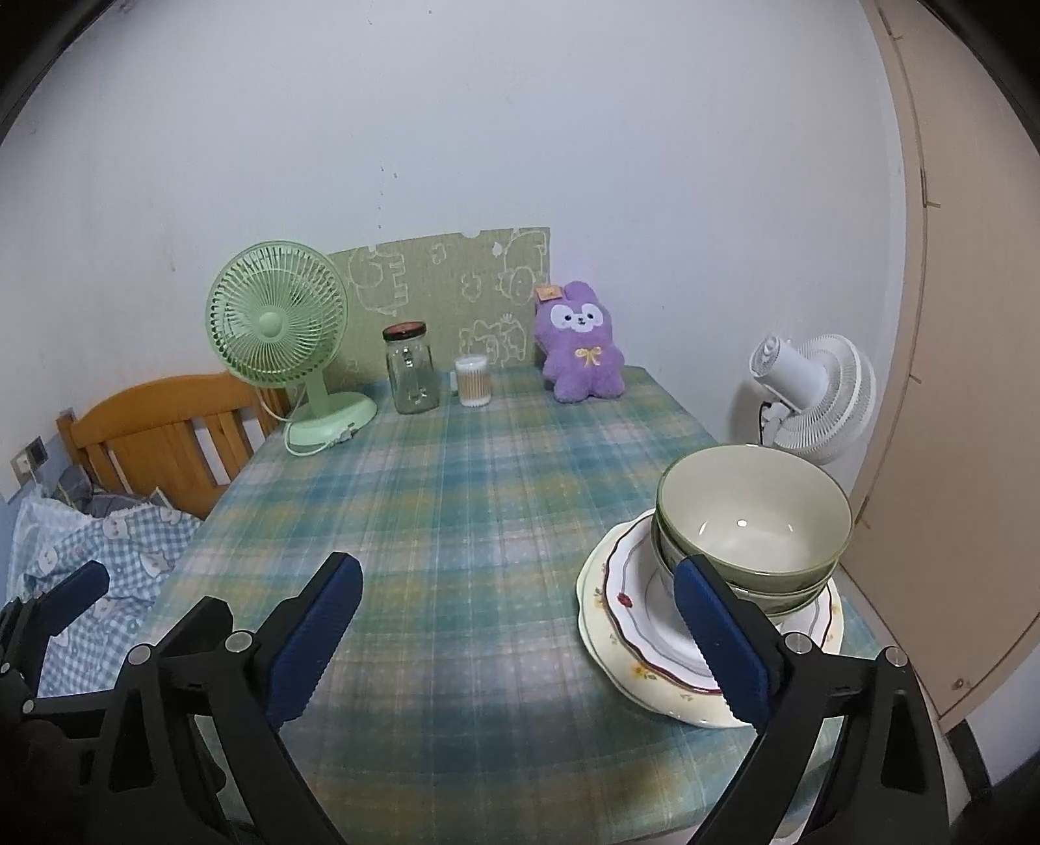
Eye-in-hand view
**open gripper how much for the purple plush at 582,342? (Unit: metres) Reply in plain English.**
A grasp on the purple plush at 582,342 requires a jaw opening of about 0.12 metres.

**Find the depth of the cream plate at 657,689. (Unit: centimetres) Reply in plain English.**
From where the picture was taken, the cream plate at 657,689 is about 19 centimetres away.

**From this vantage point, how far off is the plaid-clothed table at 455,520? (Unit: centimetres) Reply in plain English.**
The plaid-clothed table at 455,520 sits 41 centimetres from the camera.

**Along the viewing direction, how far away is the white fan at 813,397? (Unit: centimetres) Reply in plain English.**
From where the picture was taken, the white fan at 813,397 is about 62 centimetres away.

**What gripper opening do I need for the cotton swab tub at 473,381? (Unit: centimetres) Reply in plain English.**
The cotton swab tub at 473,381 measures 7 centimetres across.

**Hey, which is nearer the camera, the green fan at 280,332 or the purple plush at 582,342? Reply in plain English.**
In the depth comparison of the green fan at 280,332 and the purple plush at 582,342, the closer one is the green fan.

